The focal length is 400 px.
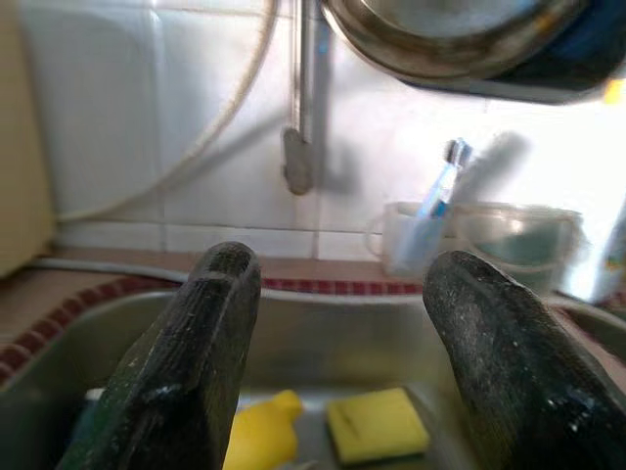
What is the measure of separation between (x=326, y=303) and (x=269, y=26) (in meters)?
0.302

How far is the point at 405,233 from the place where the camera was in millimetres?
438

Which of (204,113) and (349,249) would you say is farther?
(349,249)

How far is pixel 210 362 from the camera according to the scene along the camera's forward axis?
6.2cm

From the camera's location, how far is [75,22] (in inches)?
16.32

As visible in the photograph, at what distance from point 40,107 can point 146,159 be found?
4.77 inches

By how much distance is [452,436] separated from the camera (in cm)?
41.0

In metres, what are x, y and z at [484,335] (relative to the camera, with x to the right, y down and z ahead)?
(0.032, 0.019, 0.074)

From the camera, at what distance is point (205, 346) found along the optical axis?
0.062m

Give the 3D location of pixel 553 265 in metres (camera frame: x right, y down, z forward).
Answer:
(0.246, 0.034, 0.406)

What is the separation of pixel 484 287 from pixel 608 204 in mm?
422

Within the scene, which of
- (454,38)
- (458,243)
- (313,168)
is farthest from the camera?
(313,168)

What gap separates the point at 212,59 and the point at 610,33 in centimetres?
41.1

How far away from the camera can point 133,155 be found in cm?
45.5

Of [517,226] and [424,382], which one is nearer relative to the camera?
[517,226]

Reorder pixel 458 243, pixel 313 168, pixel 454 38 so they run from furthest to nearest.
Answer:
pixel 313 168, pixel 458 243, pixel 454 38

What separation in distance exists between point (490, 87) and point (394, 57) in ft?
0.395

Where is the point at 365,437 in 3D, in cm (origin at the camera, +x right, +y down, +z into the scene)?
(5.2, 21.1, 40.6)

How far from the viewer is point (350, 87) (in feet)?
1.462

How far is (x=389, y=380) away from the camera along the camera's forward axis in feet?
1.508

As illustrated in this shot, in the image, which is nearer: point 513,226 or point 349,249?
point 513,226

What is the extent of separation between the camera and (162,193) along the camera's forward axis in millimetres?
469
